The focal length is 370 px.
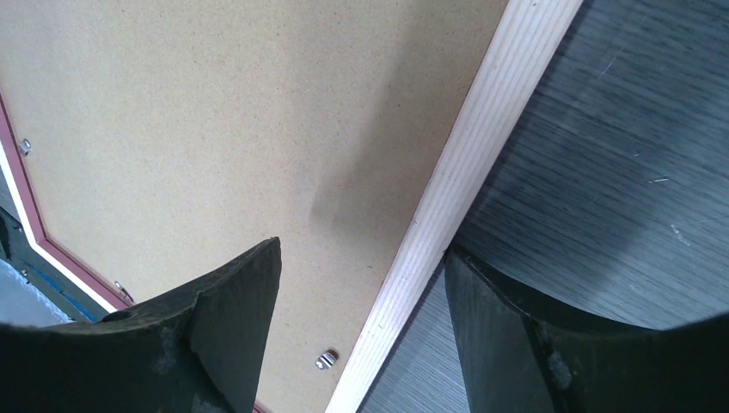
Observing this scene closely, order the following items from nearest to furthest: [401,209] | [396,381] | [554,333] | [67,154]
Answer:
[554,333] → [401,209] → [396,381] → [67,154]

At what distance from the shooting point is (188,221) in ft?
0.73

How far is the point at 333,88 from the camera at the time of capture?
0.463 ft

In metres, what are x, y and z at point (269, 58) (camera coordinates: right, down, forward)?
(-0.039, -0.060, 0.148)

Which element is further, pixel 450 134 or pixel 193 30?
pixel 193 30

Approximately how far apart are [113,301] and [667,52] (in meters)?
0.39

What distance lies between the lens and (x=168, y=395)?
0.222ft

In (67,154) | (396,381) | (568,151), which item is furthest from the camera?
(67,154)

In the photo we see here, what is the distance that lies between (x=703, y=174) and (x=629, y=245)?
0.094ft

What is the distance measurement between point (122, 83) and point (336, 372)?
199 millimetres

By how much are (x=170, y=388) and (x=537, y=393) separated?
6.8 centimetres

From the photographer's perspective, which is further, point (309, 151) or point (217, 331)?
point (309, 151)

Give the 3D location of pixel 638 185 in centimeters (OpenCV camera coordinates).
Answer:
(8.2, -0.7, 11.1)

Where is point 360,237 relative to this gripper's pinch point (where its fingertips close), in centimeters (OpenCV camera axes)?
(0.0, -0.4, 1.5)

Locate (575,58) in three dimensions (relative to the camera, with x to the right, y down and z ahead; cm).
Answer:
(6.0, -4.3, 10.6)

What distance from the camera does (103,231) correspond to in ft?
0.92

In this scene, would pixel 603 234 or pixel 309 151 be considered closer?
pixel 603 234

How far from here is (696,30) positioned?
0.09m

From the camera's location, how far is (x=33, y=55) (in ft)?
0.74

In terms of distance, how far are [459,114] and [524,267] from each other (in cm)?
6.3

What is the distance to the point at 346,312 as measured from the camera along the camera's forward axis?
0.19m

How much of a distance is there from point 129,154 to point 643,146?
0.25m

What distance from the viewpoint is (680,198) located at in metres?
0.11

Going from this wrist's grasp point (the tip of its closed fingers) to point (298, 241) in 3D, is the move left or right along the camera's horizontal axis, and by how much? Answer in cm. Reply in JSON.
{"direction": "left", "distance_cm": 3.1}

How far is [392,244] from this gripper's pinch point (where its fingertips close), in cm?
1.7

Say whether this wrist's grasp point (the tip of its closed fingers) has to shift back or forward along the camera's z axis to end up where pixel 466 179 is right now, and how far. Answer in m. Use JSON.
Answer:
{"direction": "back", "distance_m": 0.022}

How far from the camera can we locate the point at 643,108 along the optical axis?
0.10 meters
